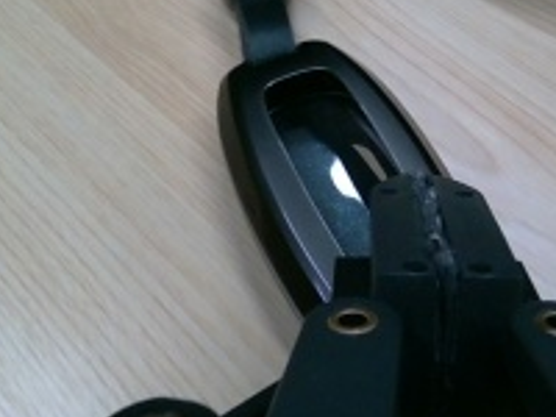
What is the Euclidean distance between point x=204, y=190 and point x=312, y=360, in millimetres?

81 mm

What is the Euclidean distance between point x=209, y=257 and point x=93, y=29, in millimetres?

81 mm

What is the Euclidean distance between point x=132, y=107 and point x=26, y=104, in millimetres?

27 mm

